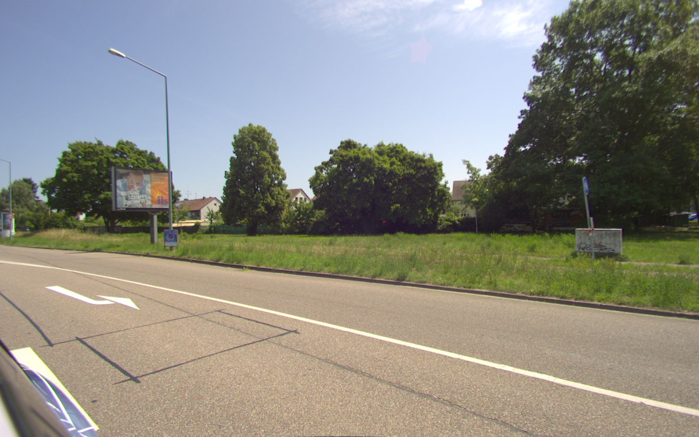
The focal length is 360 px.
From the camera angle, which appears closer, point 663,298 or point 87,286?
point 663,298

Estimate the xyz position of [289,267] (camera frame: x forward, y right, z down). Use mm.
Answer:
(12218, -1829, 1656)

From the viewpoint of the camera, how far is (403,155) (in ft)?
126

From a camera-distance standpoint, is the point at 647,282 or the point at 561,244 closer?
the point at 647,282

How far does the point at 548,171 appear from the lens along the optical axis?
29141 millimetres

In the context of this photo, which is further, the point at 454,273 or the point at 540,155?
the point at 540,155

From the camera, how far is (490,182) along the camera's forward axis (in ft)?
120

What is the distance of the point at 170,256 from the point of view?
17.7 m

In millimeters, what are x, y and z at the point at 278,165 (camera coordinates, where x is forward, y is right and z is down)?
(49818, -8999, -6863)

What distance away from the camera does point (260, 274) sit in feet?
40.0

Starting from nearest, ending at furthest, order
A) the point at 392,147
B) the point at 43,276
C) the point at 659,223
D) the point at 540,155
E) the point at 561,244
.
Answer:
the point at 43,276
the point at 561,244
the point at 540,155
the point at 392,147
the point at 659,223

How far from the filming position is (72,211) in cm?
5859

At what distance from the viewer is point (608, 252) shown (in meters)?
13.6

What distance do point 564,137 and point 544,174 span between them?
5352mm

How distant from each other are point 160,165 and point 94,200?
11.4 meters

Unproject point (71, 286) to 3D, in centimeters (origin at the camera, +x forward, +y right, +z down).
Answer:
(980, -736, 182)

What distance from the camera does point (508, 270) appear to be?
10019mm

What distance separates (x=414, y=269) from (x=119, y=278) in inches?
365

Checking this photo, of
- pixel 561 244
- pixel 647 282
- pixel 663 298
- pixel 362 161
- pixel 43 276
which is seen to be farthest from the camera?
pixel 362 161

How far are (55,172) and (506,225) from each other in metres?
63.4

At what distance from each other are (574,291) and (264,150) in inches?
1887

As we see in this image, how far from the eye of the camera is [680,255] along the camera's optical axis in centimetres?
1410

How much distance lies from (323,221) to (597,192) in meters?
32.6
